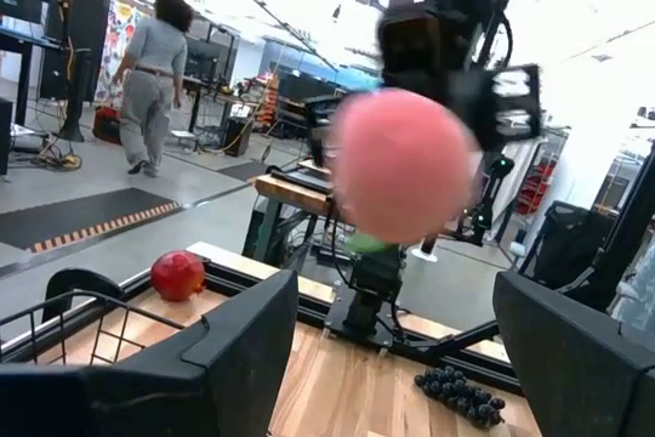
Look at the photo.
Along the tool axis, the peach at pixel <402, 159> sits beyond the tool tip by 0.078 m.
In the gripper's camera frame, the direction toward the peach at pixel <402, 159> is up.
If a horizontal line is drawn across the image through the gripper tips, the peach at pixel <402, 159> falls above it.
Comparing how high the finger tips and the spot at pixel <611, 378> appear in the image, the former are higher.
